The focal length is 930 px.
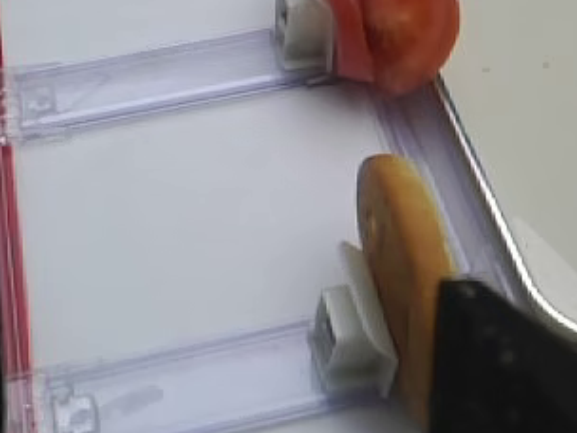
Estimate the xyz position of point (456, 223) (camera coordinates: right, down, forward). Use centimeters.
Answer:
(6.6, 0.2, 37.6)

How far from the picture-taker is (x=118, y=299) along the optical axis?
35.6 cm

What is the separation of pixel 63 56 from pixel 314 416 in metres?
0.19

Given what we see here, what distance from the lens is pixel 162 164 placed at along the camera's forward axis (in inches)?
15.18

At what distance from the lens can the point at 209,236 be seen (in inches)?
14.57

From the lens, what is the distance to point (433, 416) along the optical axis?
0.12 metres

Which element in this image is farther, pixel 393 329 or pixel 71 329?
pixel 71 329

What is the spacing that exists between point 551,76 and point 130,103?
0.18 m

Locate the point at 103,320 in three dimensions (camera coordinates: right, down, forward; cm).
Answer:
(-7.0, 3.9, 35.2)

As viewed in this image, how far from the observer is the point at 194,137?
0.39m

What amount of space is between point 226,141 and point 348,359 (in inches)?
4.63

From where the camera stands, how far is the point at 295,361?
0.35 metres

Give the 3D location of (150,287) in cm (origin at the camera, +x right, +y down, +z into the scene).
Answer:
(-5.3, 2.7, 35.9)

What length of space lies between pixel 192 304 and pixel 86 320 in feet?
0.13

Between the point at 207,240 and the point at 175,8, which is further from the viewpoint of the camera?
the point at 175,8

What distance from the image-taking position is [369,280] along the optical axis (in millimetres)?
308

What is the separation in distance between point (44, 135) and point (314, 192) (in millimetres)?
118

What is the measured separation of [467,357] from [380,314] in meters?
0.20

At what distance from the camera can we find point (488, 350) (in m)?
0.10

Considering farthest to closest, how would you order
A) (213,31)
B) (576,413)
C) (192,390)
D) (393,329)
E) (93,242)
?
(213,31) > (93,242) > (192,390) > (393,329) > (576,413)

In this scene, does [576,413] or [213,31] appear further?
[213,31]

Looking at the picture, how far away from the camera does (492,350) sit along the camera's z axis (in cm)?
10.1

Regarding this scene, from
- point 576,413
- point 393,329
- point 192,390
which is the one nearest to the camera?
point 576,413
